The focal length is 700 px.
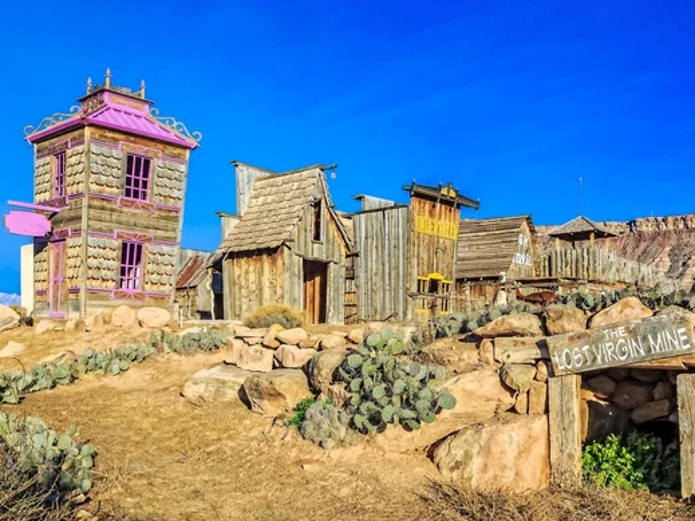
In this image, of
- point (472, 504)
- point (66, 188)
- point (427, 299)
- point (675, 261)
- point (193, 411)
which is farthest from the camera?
point (675, 261)

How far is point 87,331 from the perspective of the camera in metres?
17.1

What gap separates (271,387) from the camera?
1048cm

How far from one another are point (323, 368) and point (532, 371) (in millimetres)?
3173

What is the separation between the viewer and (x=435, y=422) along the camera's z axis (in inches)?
350

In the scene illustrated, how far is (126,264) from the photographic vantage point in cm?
1916

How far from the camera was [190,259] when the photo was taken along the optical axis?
29.7 m

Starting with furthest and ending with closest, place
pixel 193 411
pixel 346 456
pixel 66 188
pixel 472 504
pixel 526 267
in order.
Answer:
1. pixel 526 267
2. pixel 66 188
3. pixel 193 411
4. pixel 346 456
5. pixel 472 504

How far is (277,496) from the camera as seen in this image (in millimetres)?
7994

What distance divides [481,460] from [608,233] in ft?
85.9

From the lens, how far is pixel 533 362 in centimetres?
906

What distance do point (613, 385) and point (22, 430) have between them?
7260mm

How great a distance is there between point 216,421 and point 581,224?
24760 millimetres

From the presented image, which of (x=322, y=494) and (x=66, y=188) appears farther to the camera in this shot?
(x=66, y=188)

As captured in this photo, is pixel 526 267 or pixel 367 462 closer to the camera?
pixel 367 462

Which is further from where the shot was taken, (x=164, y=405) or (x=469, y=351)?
(x=164, y=405)

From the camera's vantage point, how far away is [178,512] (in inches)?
294

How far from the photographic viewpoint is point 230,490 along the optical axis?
8.19 meters

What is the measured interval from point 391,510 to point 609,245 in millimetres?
77209

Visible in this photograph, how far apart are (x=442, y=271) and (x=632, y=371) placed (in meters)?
14.9

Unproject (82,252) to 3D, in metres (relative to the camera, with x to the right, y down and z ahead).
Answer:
(-6.81, -0.21, 18.15)

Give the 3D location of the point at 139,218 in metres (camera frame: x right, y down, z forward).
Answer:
(-5.66, -1.13, 19.23)

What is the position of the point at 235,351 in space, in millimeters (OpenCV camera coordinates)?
(-2146, 1740, 13396)
